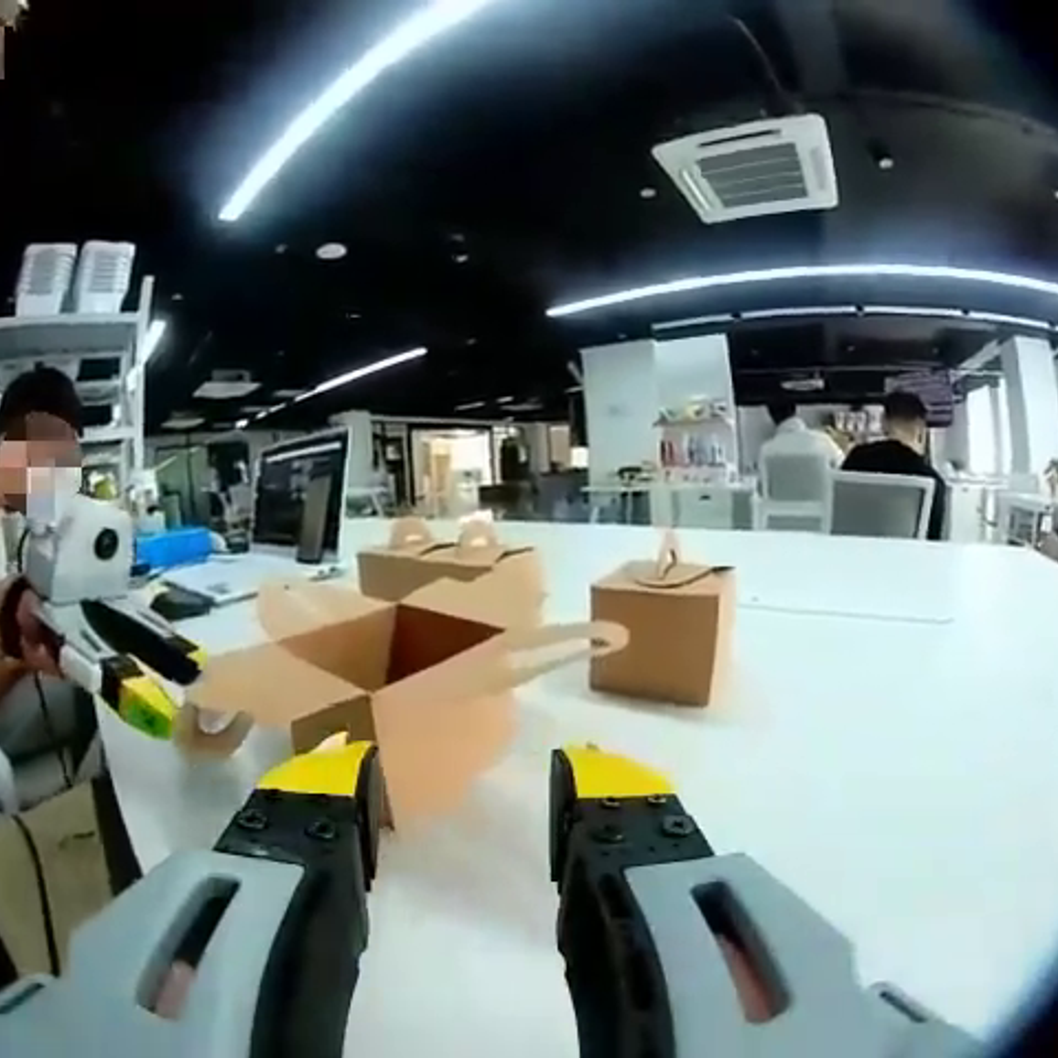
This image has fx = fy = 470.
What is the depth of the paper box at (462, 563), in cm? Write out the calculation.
Real size ≈ 20.3 cm
Edges: (360, 551), (540, 573)
Size in the image = √((540 - 360)² + (573 - 551)²) = 181 px
Depth = focal length · real size / size in the image = 470 · 20.3 / 181 = 52.7 cm
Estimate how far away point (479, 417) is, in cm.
540.2
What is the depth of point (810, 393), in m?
4.33
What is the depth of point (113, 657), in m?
0.21
